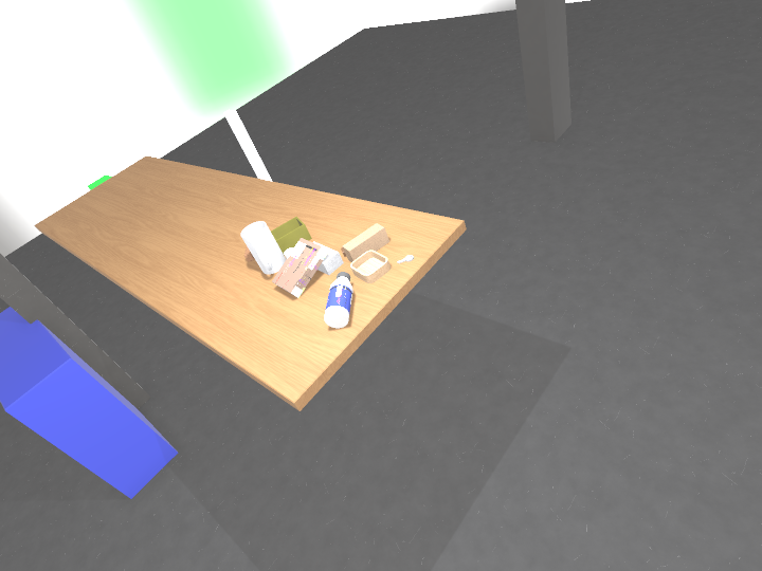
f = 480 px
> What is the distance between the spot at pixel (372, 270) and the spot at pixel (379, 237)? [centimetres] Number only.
8.9
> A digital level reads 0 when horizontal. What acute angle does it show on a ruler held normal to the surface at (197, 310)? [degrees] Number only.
90
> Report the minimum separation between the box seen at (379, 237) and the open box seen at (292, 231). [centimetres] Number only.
17.1
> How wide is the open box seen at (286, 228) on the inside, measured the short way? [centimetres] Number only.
5.1
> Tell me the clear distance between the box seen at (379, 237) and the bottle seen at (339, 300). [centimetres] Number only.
6.2
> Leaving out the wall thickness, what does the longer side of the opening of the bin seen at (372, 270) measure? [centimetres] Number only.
6.6
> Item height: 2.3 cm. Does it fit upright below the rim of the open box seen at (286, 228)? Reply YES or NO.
YES
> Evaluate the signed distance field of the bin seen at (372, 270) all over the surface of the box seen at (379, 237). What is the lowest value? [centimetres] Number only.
1.0
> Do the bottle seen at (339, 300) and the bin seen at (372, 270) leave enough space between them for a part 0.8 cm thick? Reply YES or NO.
YES
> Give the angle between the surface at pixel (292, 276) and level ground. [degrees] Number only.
21
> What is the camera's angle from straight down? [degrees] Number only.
51
